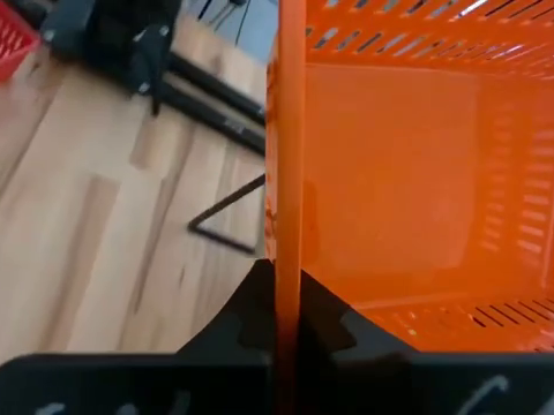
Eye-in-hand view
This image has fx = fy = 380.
The depth of the surface at (230, 238) is 44.9 cm.
Comparing the orange basket seen at (431, 183) and the surface at (114, 319), the smaller distance from the camera belongs to the orange basket seen at (431, 183).
A straight line from the surface at (455, 23) to the orange basket seen at (431, 183) would be 8.3 cm long.
Between the surface at (132, 286) and the surface at (455, 23), the more distant from the lens is the surface at (132, 286).
Behind the surface at (72, 217), at a greater camera distance, sits the surface at (158, 84), by 9.4 cm.
The distance between the lens and the surface at (347, 68) is 19.4 cm.
Taking depth into account, the surface at (158, 84) and the surface at (347, 68) are 30.4 cm apart.
